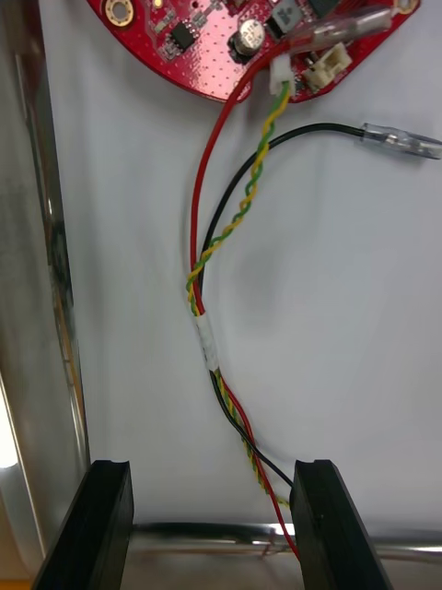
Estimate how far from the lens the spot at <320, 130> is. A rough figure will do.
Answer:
10cm
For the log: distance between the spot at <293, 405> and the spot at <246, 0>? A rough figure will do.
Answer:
13cm
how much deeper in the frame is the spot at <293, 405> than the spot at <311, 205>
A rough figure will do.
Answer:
3cm
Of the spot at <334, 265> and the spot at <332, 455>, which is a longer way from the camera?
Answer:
the spot at <332, 455>
